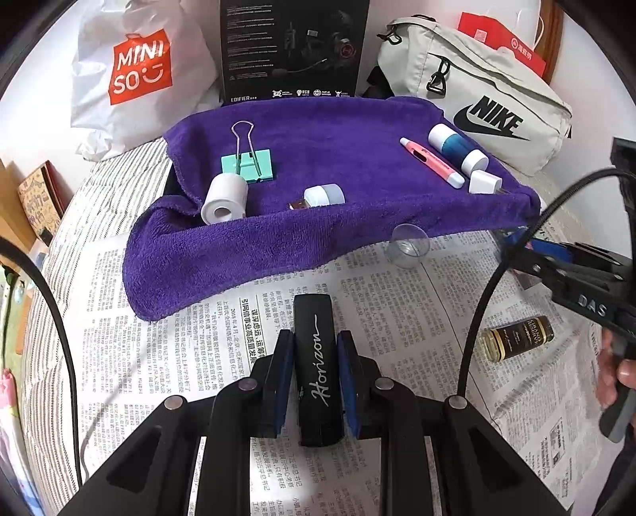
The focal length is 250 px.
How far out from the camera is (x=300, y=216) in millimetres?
125

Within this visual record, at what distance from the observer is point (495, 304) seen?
0.14 metres

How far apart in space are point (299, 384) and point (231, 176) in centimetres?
13.7

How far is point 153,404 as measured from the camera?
9.9 cm

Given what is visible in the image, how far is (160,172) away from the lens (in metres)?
0.21

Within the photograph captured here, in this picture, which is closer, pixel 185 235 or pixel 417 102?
pixel 185 235

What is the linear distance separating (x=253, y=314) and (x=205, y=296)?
0.107 feet

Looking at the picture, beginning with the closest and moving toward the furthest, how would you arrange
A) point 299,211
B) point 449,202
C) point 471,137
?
point 299,211 < point 449,202 < point 471,137

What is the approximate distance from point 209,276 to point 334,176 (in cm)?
13.3

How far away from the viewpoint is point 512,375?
4.45 inches

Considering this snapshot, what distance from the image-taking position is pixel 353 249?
6.12 inches

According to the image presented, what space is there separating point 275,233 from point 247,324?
53mm

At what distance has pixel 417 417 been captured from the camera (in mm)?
61

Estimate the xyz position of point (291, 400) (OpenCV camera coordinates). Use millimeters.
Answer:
(-11, 61, 109)

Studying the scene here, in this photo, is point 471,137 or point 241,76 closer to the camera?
point 241,76

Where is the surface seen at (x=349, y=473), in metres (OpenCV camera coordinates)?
(0.017, 0.094, 0.087)

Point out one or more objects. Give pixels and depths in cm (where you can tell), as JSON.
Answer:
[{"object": "black box", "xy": [294, 48]}, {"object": "Miniso bag", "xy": [139, 68]}, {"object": "clear cup", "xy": [410, 246]}, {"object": "black case marked Horizon", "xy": [318, 357], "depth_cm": 11.0}, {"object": "small dark bottle", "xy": [517, 337], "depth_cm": 12.0}, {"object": "white roll", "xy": [223, 195], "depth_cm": 14.0}]

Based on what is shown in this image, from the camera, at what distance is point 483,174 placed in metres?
0.18
